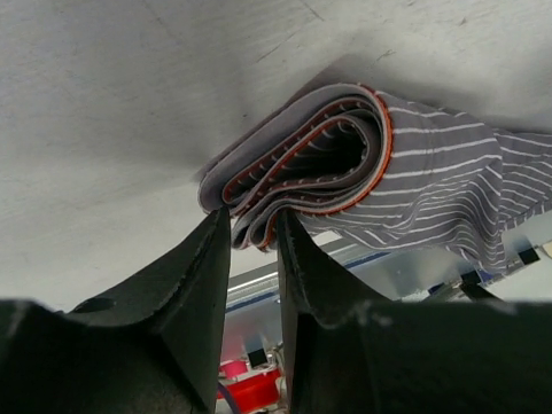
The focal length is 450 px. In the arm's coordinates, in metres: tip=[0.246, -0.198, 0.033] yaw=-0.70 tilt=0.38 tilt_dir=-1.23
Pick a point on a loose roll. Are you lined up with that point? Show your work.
Loose roll: at (308, 154)
Spot straight below the gripper: (246, 189)
Gap right in the picture ≈ 0.022 m
Gap up in the picture ≈ 0.011 m
Picture right, in the arm's axes = (cos(yaw), sin(yaw)) = (cos(-0.70), sin(-0.70)) = (0.765, -0.644)
Picture up, in the arm's axes = (-sin(yaw), cos(yaw)) = (0.644, 0.765)
Move = gap right × picture right + gap up × picture up = 0.022 × (0.765, -0.644) + 0.011 × (0.644, 0.765) = (0.024, -0.006) m
Target = tip + move = (0.246, -0.198) + (0.024, -0.006) = (0.270, -0.204) m
Length of the move = √(0.024² + (-0.006)²) = 0.025 m
Lined up (within 0.02 m)? 0.025 ≥ 0.02, so no
